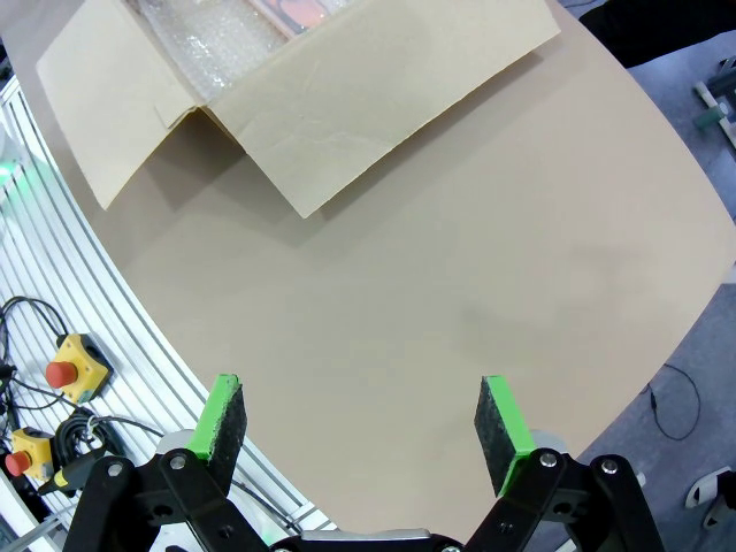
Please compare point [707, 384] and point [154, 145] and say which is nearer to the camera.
point [154, 145]
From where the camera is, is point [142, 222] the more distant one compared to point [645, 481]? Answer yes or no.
no
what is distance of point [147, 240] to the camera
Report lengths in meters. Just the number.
0.398
